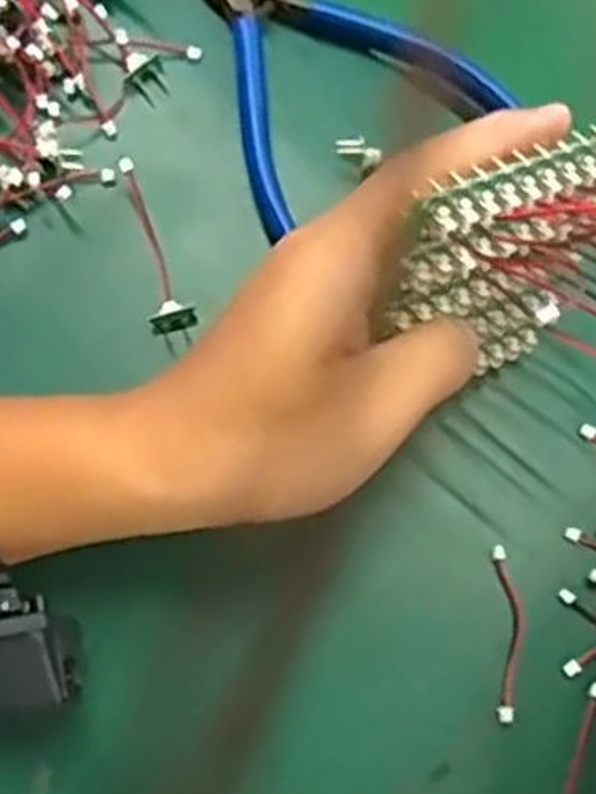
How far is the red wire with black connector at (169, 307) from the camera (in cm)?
34.9
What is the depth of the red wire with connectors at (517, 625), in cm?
32.5
